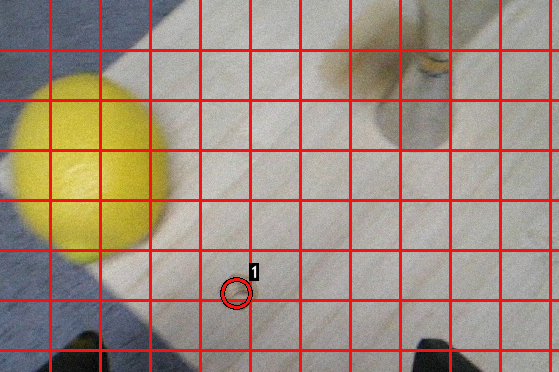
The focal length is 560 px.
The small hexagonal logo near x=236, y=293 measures 0.7 inches across.
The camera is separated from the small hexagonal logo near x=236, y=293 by 10.3 inches.
